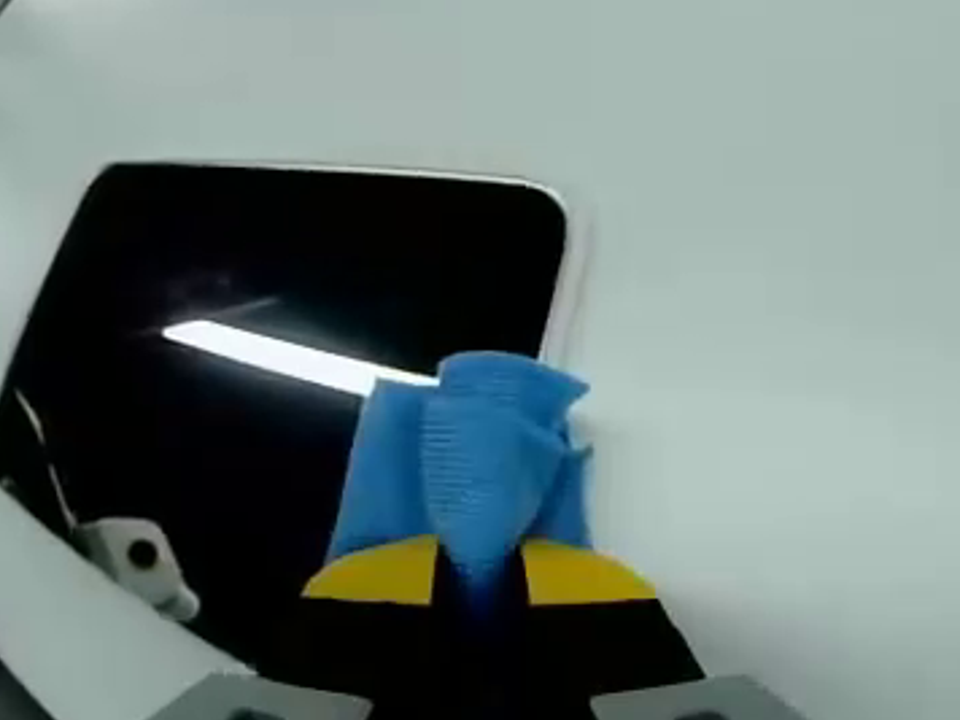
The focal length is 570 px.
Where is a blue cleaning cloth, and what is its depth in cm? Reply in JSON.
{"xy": [467, 457], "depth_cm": 10.8}
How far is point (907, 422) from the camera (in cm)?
11.5
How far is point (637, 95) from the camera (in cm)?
18.1
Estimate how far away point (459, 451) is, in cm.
10.9
